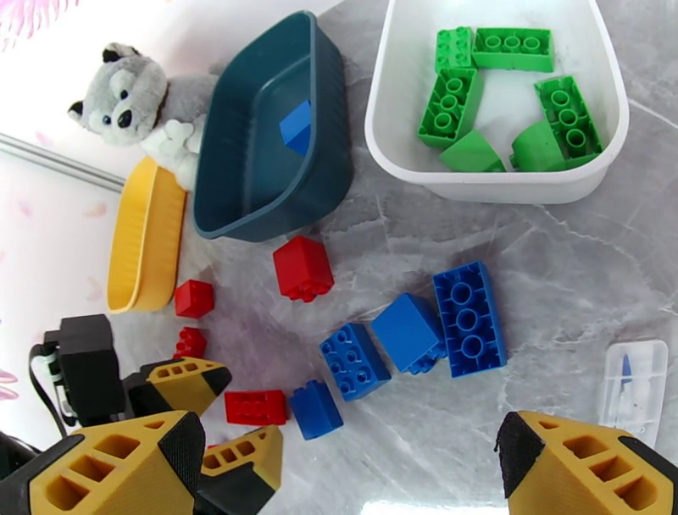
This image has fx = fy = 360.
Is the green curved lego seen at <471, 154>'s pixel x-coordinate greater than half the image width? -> yes
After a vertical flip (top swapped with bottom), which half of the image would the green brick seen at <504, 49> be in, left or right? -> right
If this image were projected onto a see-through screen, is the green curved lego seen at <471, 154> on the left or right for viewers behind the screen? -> left
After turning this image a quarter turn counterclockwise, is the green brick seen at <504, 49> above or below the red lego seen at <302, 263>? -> above
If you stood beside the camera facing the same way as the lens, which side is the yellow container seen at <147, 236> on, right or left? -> left
